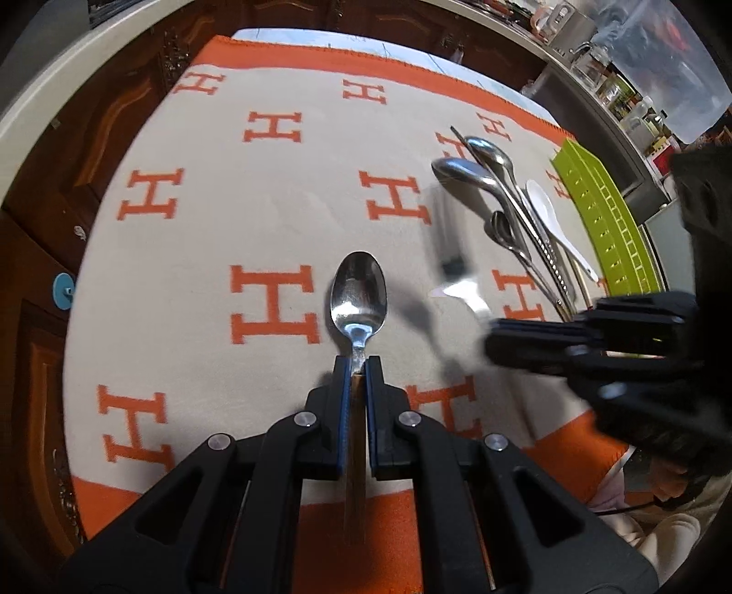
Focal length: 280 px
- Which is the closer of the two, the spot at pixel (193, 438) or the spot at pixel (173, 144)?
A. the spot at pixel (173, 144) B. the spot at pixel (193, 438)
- B
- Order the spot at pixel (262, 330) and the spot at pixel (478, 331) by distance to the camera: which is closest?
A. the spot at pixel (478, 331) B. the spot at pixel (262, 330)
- B
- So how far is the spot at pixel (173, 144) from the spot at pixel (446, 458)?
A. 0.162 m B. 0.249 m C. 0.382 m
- B
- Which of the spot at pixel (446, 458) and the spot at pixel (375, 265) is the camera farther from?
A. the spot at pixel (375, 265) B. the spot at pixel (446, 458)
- A
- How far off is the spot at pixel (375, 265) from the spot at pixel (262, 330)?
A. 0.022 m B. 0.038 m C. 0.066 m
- C
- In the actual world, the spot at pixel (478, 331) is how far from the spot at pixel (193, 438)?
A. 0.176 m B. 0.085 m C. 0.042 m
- A
